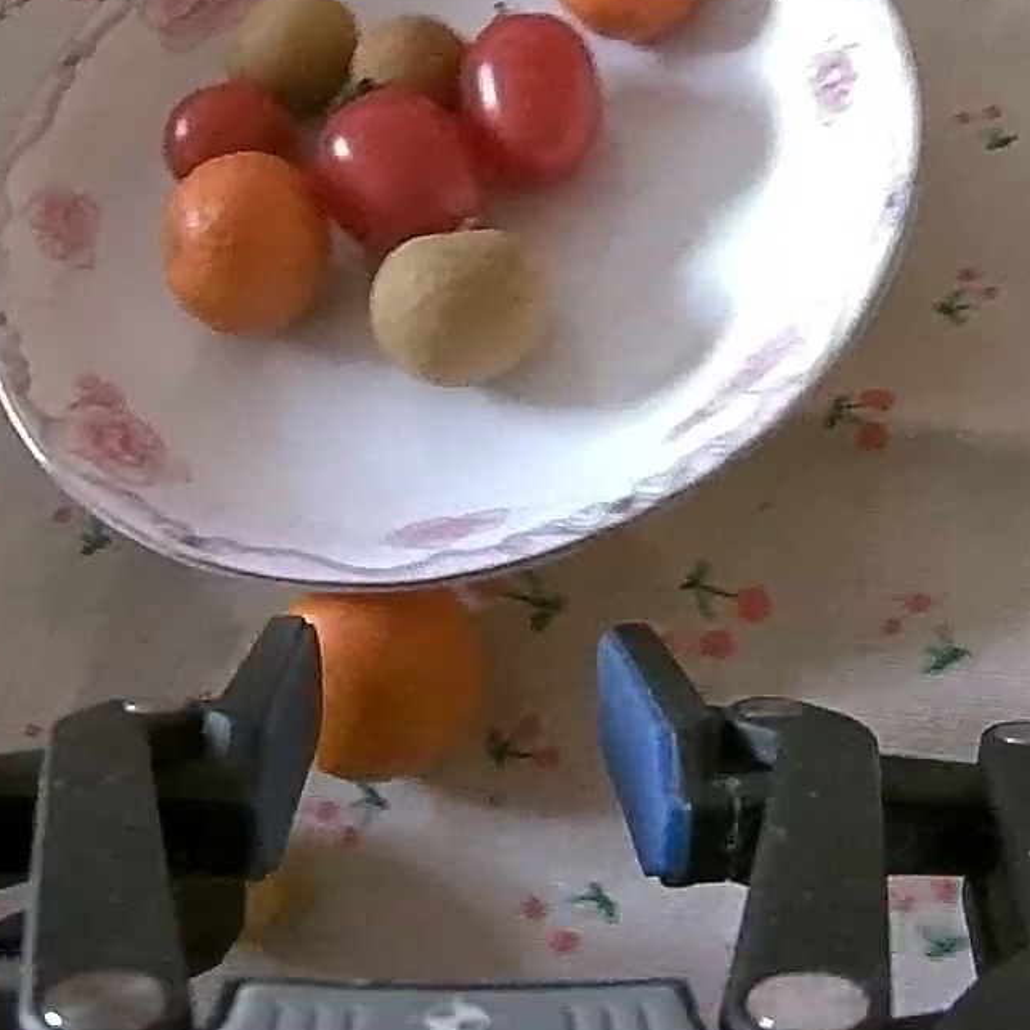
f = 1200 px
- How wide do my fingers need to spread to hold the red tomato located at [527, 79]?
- Around 2.7 cm
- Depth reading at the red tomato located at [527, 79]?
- Around 22.3 cm
